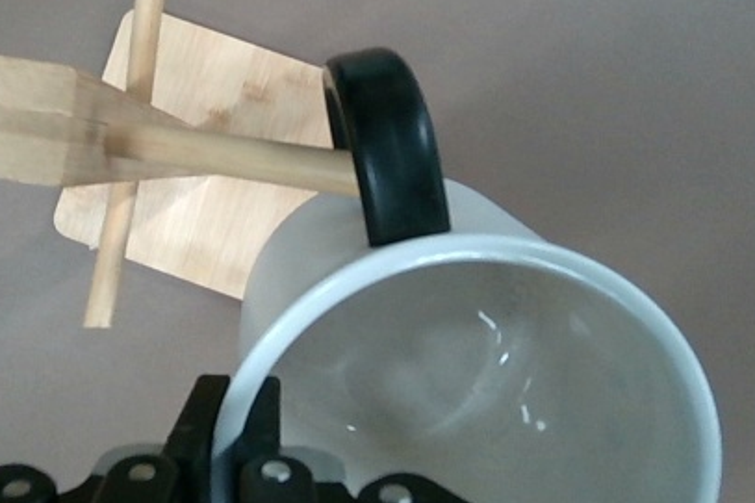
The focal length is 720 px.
If the cup were put where the black handle is and the black handle where the cup is, would the black handle be moving toward the camera? no
Suppose a radar at the camera lens pinged once. Would the echo off the cup arrive before the echo off the black handle? no
